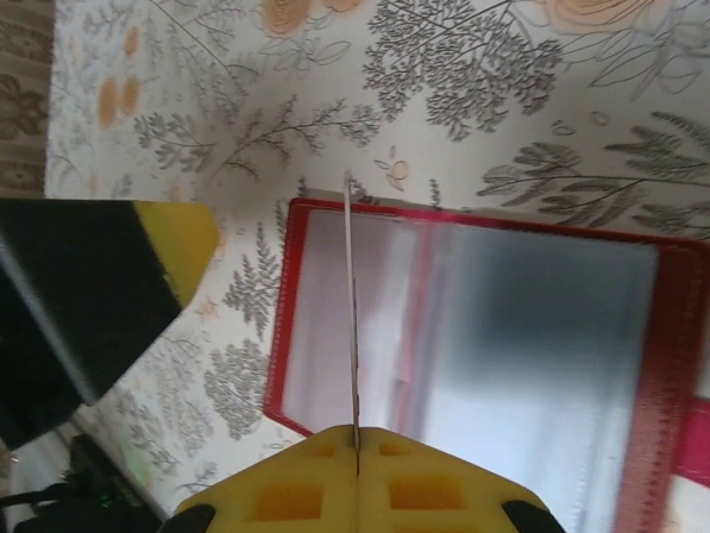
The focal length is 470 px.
What's the z-distance of the spot at pixel [115, 450] from the camera? Tell me briefly.
=> Approximately 0.363m.
which of the spot at pixel [271, 482] and the spot at pixel [385, 376] does the camera see from farther away
Tell me briefly.
=> That would be the spot at pixel [385, 376].
Compare the depth of the spot at pixel [368, 38] and the spot at pixel [51, 284]; which is closer to the camera? Tell me briefly.
=> Going with the spot at pixel [51, 284].
